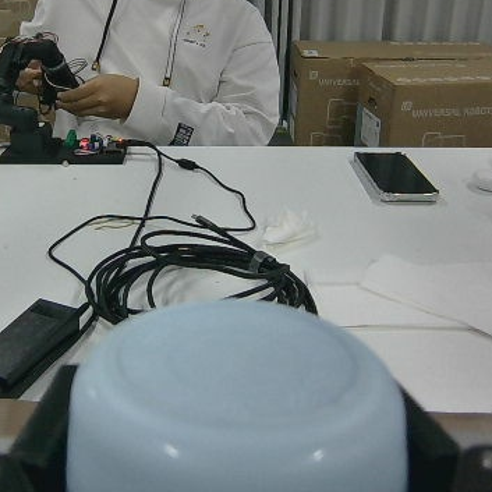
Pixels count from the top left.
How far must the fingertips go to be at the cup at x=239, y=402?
About 0.053 meters
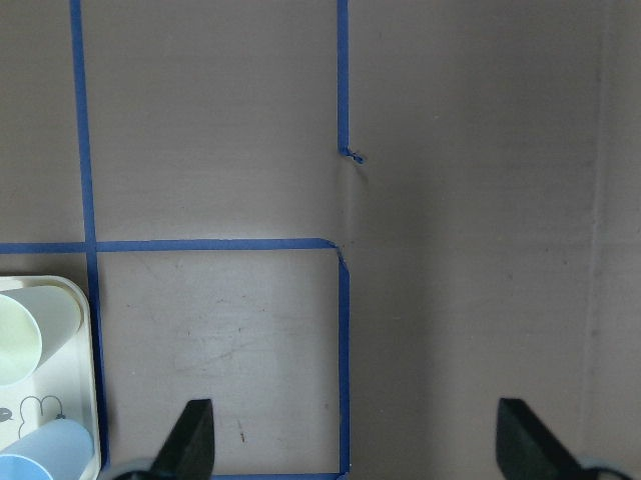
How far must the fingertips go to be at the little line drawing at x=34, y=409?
About 0.440 meters
